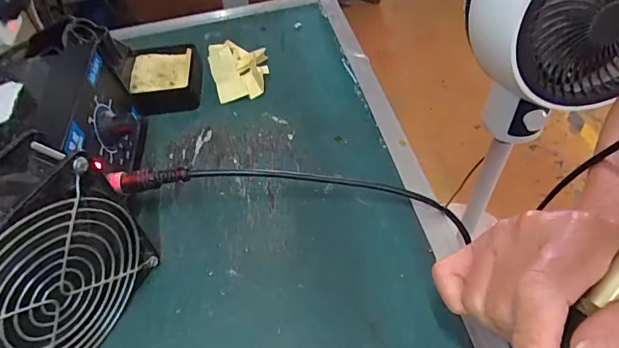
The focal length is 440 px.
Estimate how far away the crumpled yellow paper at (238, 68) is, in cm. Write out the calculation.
Endpoints: (228, 39), (227, 103)
Physical size ≈ 6.2 cm
Apparent size = √((228 - 227)² + (103 - 39)²) = 64 px
Distance = focal length × physical size / apparent size = 440 × 6.2 / 64 = 42.6 cm
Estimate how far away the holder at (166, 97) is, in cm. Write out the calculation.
Endpoints: (167, 46), (167, 113)
Physical size ≈ 6.4 cm
Apparent size = 113 - 46 = 67 px
Distance = focal length × physical size / apparent size = 440 × 6.4 / 67 = 42.0 cm
